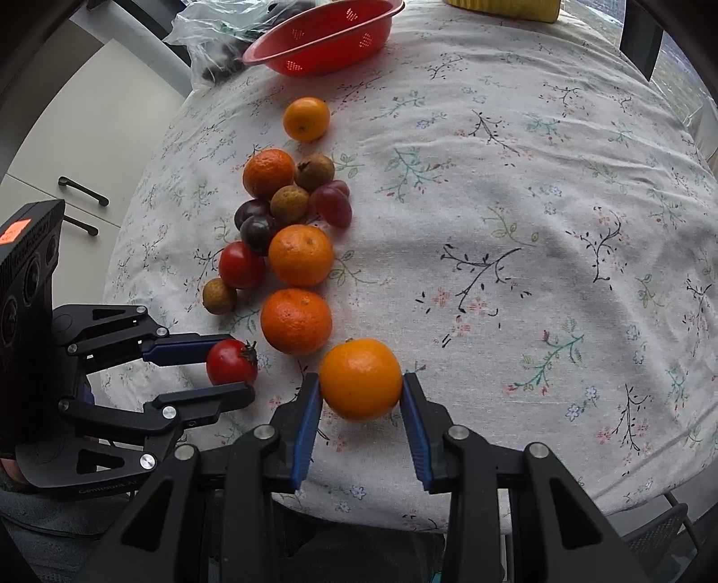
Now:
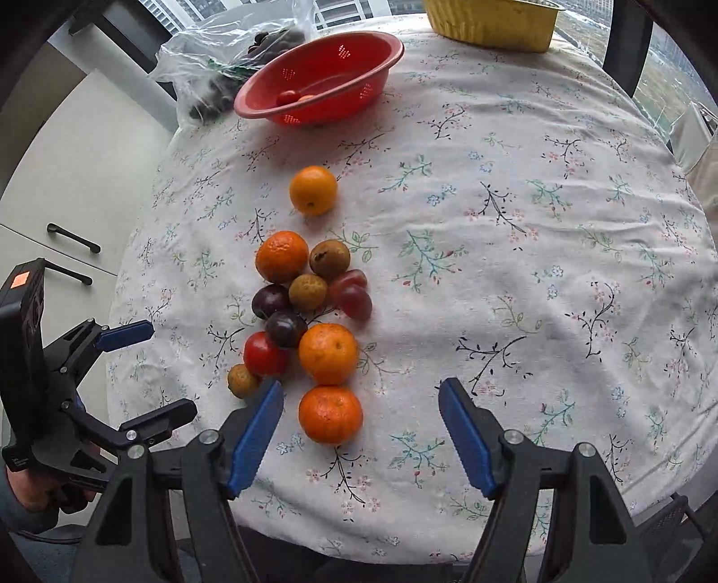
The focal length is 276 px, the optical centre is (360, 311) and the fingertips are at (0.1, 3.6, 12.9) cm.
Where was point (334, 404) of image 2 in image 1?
[299, 303]
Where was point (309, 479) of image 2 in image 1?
[271, 408]
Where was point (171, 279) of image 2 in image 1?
[169, 215]
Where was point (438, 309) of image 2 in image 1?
[422, 216]
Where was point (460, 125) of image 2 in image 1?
[456, 68]
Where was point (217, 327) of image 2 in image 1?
[203, 249]
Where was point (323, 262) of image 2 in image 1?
[306, 172]
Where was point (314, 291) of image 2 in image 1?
[294, 198]
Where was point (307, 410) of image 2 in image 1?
[269, 309]
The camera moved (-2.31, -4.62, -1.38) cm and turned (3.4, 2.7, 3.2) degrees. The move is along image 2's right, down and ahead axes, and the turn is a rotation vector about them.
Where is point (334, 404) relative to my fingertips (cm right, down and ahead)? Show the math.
Match in image 1: (299, 303)
Lens distortion: small
Corrected for the turn = (299, 303) rotated by (-3.4, -2.7, -3.2) degrees = (285, 323)
Parallax in y = 323 - 404 = -81 px
Pixels from centre = 323 - 311 = 12 px
Depth = (focal length × move down - pixels from centre × move ahead) / parallax = (276 × (-4.62) - 12 × (-1.38)) / (-81) = (-1275.12 - (-16.56)) / (-81) = -1258.56 / (-81) = 15.5 cm
Right of the camera ≈ -1.5 cm
Down from the camera ≈ 5.5 cm
Offset = (right, down, depth) - fingertips = (-1.5, 5.5, 15.5) - (0.1, 3.6, 12.9) = (-1.6, 1.9, 2.6) cm
Is that point where the fingertips would close? no
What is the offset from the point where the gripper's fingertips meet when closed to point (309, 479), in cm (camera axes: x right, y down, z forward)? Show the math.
Match in image 1: (271, 408)
Lens distortion: large, but it has little effect on this depth
Corrected for the turn = (271, 408) rotated by (-3.4, -2.7, -3.2) degrees = (260, 434)
Parallax in x = 260 - 309 = -49 px
Pixels from centre = 260 - 360 = -100 px
Depth = (focal length × move right - pixels from centre × move ahead) / parallax = (276 × (-2.31) - (-100) × (-1.38)) / (-49) = (-637.56 - 138) / (-49) = -775.56 / (-49) = 15.8 cm
Right of the camera ≈ -3.4 cm
Down from the camera ≈ 11.3 cm
Offset = (right, down, depth) - fingertips = (-3.4, 11.3, 15.8) - (0.1, 3.6, 12.9) = (-3.5, 7.7, 2.9) cm
Is that point where the fingertips would close? no
